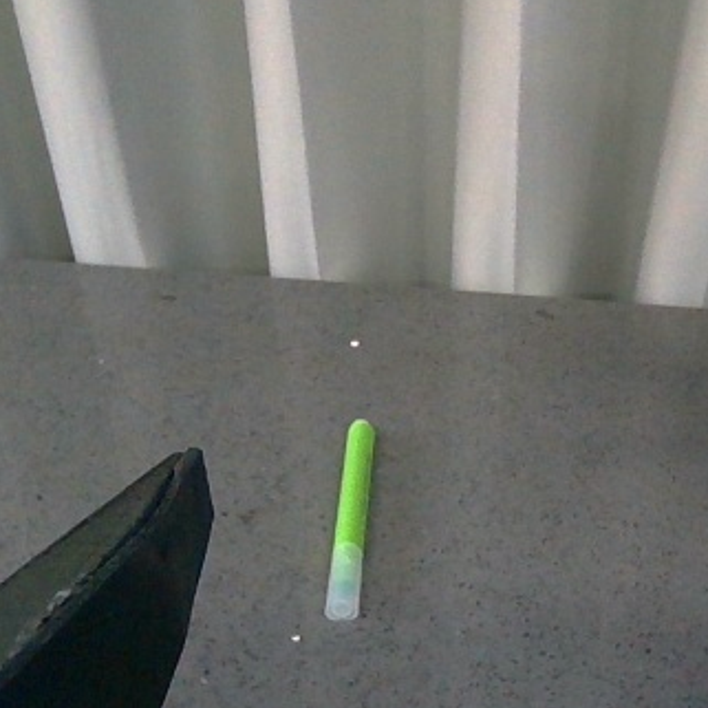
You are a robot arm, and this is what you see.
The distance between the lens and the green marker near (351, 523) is 0.453 m.
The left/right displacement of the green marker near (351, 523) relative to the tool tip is 0.072 m to the left.
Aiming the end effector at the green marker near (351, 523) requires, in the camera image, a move down.
